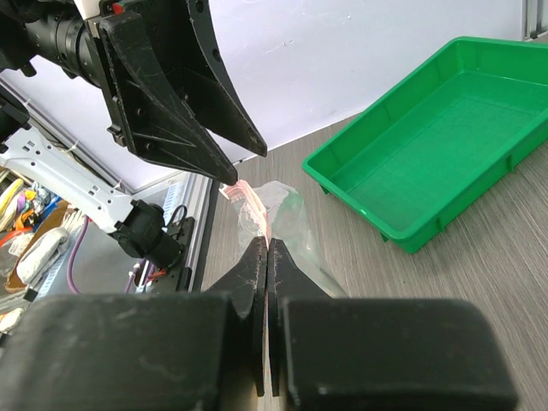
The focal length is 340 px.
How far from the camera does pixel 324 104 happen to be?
0.755 meters

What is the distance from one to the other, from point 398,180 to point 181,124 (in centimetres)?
40.0

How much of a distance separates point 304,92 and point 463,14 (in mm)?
328

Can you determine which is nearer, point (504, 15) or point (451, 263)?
point (451, 263)

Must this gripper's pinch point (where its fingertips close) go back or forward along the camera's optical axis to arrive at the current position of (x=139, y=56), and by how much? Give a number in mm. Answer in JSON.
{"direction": "forward", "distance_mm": 50}

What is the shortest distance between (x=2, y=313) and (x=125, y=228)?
2.032 ft

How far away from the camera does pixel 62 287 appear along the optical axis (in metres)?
0.814

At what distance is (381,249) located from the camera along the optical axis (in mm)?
466

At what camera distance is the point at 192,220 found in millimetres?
711

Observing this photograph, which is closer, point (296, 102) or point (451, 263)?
point (451, 263)

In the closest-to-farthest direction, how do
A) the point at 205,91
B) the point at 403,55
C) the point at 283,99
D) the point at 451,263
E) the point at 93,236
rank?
the point at 205,91, the point at 451,263, the point at 403,55, the point at 283,99, the point at 93,236

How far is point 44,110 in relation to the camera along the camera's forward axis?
763 mm

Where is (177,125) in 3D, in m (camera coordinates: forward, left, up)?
(0.224, 0.065, 0.053)

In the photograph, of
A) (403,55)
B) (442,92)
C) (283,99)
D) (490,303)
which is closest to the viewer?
(490,303)

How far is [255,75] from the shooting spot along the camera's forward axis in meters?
0.714

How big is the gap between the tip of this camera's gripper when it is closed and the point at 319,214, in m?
0.423

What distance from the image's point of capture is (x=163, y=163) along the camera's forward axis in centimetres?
25.4

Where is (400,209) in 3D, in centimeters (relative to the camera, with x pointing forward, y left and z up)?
(49.0, -18.3, -0.6)

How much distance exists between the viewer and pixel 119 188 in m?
0.893

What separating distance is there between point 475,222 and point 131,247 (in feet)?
1.733

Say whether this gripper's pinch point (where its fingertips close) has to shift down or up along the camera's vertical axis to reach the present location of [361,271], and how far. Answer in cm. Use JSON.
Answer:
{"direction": "down", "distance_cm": 7.3}

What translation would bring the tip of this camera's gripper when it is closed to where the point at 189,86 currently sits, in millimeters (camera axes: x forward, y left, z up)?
(106, 63, 108)

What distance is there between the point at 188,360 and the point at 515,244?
45.7 cm

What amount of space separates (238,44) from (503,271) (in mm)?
594

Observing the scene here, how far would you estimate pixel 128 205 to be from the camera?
0.559m

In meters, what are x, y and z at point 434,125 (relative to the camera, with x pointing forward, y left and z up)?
(0.563, -0.269, 0.135)
